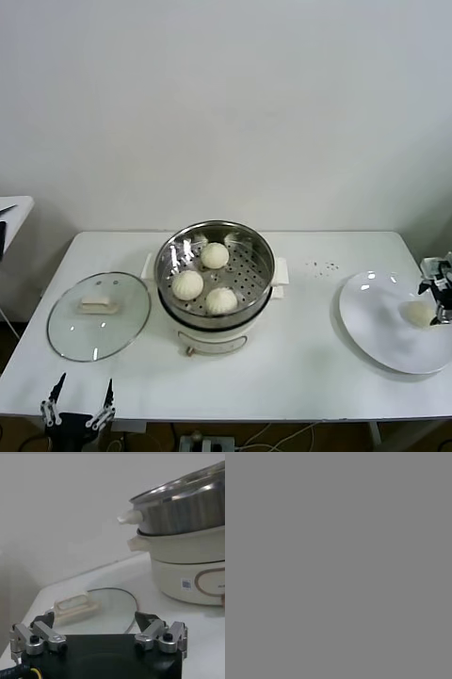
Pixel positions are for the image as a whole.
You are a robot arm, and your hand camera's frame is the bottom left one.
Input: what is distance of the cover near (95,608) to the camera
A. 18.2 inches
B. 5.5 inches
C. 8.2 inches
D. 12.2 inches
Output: A.
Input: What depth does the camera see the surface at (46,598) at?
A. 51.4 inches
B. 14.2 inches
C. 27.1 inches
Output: C.
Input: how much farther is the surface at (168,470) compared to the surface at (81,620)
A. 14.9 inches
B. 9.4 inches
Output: B.
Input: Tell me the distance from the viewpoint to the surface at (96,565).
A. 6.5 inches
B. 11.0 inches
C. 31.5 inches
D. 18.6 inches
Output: C.
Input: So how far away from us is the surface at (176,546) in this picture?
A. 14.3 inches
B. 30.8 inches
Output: A.
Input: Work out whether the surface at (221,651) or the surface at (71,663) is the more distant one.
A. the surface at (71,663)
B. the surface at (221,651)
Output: B.
